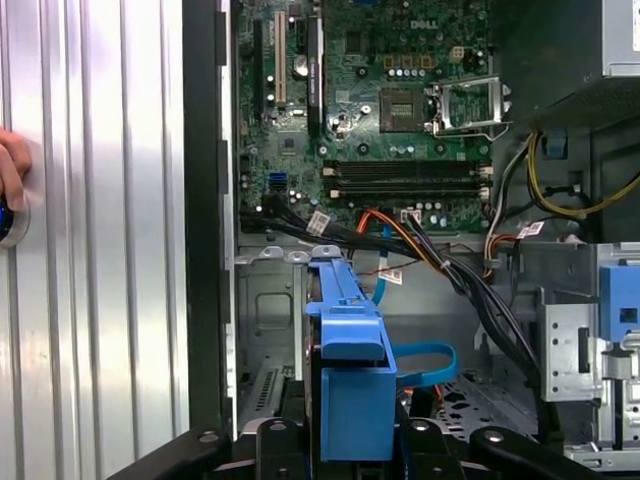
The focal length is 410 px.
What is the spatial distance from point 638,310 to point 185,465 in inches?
10.51

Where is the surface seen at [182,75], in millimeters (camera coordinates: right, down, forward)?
(-79, -94, 230)

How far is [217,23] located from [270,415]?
25.7 centimetres

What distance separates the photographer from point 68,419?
40.0 cm

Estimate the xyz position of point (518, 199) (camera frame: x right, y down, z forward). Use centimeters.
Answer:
(19.9, -4.0, 40.4)

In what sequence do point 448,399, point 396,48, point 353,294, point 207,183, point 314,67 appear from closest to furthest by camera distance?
1. point 353,294
2. point 207,183
3. point 314,67
4. point 448,399
5. point 396,48

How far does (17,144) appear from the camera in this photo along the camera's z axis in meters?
0.39

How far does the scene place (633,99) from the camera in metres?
0.29

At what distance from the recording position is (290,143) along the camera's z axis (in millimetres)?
387

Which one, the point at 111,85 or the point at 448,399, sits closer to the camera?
the point at 448,399

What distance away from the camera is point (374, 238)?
1.087 ft

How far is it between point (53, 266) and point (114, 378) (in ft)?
0.42

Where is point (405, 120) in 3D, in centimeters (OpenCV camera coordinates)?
(8.2, -11.5, 39.0)

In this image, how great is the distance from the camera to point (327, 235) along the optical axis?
324mm

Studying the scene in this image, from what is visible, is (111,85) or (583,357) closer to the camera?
(583,357)

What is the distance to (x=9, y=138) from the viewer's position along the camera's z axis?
0.39 meters

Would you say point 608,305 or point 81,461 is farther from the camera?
point 81,461

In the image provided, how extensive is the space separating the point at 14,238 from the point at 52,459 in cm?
22.6

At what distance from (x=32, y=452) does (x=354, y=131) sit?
1.493 feet

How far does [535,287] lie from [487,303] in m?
0.05

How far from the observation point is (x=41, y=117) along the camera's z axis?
40.1cm

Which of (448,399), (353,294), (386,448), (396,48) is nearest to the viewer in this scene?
(386,448)

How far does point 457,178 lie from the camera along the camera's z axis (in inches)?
15.16
